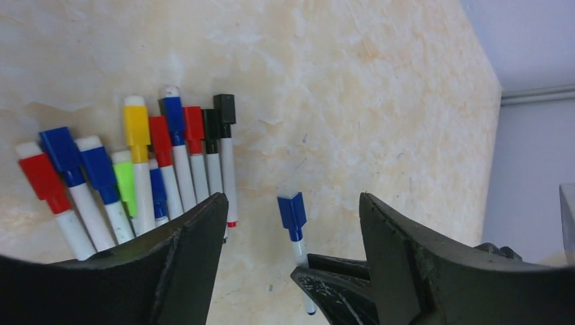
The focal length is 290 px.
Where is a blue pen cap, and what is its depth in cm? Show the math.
Location: (96, 162)
Endpoints: (88, 136), (110, 203)
Span in pixels = √((110 − 88)² + (203 − 136)²) = 71 px
Actual span ≈ 4.1 cm
Depth = focal length × actual span ÷ span in pixels = 290 × 4.1 ÷ 71 = 16.7 cm
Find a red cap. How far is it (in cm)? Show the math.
Location: (159, 123)
Endpoints: (156, 116), (166, 165)
Span in pixels = √((166 − 156)² + (165 − 116)²) = 50 px
Actual span ≈ 3.2 cm
Depth = focal length × actual span ÷ span in pixels = 290 × 3.2 ÷ 50 = 18.6 cm
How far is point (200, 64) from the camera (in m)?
0.219
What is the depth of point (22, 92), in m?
0.155
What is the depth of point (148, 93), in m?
0.196
